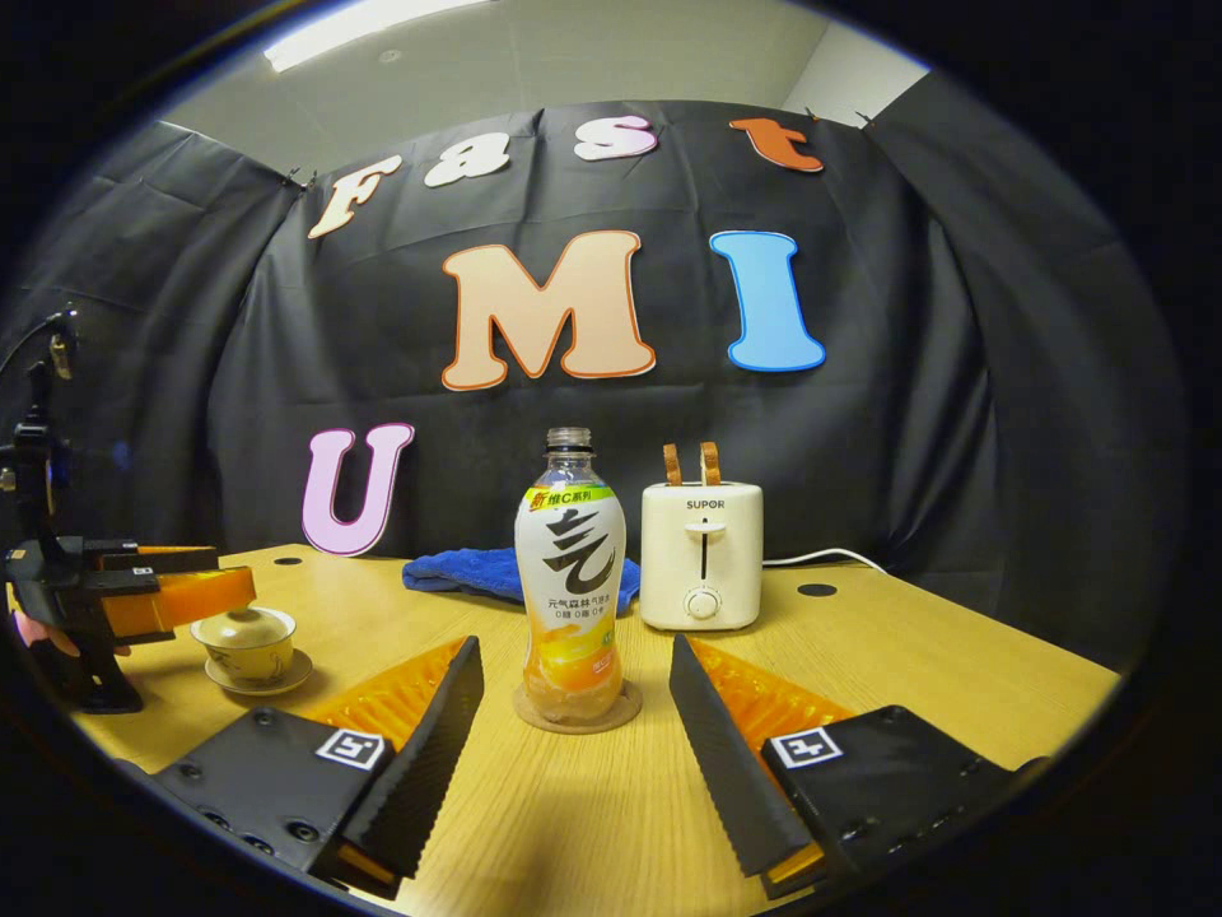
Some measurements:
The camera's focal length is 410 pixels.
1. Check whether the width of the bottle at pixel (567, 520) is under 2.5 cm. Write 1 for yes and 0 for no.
0
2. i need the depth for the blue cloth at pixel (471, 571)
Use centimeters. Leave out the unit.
49.3
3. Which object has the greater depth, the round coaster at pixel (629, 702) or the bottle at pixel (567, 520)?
round coaster
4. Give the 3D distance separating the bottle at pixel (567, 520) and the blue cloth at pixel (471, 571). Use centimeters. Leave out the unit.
33.2
